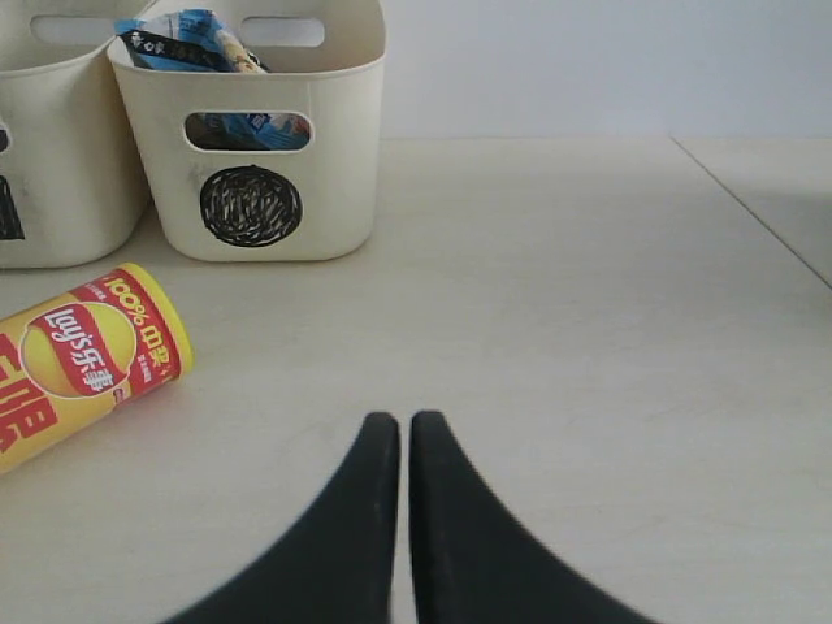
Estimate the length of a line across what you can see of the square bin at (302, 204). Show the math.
Real span ≈ 15.7 cm
Opposite edges: (134, 130), (378, 130)
Span in the image = 378 - 134 = 244 px
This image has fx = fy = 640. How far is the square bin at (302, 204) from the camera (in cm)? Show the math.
Distance = focal length · real span / span in the image = 640 · 15.7 / 244 = 41.2 cm
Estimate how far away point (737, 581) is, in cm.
28.0
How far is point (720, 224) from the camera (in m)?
0.540
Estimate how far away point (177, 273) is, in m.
0.461
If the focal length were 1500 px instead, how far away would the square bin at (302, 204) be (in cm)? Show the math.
Distance = focal length · real span / span in the image = 1500 · 15.7 / 244 = 96.5 cm
